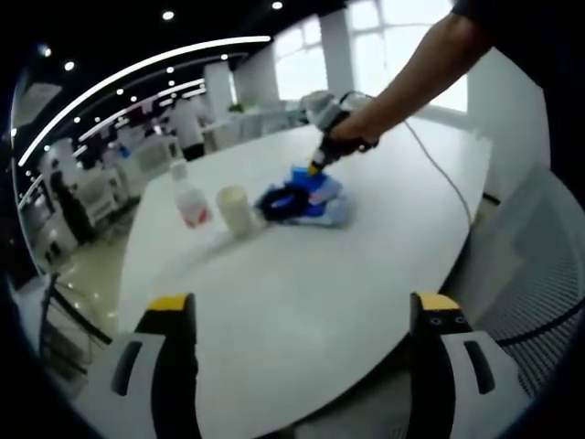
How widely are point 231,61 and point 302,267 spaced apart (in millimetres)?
6941

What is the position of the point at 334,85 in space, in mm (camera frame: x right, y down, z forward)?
(578, -2223, 2755)

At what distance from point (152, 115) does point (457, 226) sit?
11.407ft

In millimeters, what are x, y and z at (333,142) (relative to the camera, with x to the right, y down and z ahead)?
(63, -141, 353)

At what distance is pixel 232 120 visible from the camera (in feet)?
9.211

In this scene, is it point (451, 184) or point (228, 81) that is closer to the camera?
point (451, 184)

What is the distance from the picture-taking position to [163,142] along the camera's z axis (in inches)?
67.44

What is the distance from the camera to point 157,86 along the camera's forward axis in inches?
144.92

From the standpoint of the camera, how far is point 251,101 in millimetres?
5081

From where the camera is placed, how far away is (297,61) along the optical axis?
124.33 inches

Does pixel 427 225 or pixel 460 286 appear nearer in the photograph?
pixel 460 286

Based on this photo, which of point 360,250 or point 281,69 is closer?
point 360,250

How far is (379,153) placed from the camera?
0.696 meters

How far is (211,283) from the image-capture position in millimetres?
282

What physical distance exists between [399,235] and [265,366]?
30.2cm

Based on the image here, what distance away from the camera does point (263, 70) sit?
13.279ft

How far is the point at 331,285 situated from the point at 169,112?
2906 millimetres
